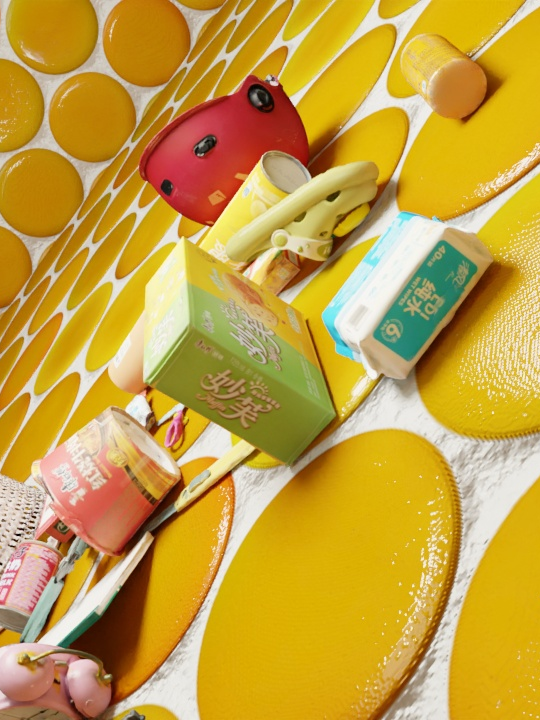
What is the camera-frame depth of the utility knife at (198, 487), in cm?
91.8
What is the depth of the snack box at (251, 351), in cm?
85.3
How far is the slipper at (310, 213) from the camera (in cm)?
99.4
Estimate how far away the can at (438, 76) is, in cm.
95.0
